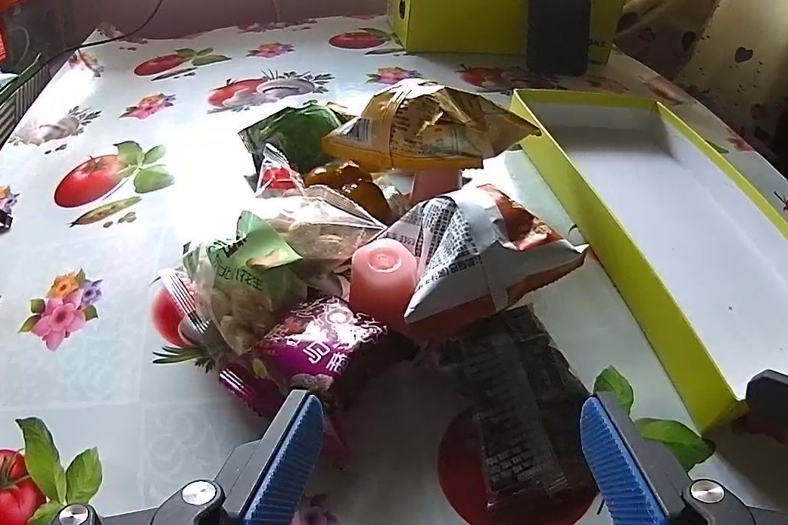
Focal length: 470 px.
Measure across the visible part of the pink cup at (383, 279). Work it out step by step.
True size: about 3.7 cm
Edges: (378, 321), (389, 238)
Size in pixels = sqrt((389 - 378)^2 + (321 - 238)^2) = 84 px
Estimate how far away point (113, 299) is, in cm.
20.6
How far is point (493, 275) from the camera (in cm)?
18.2
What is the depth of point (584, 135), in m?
0.368
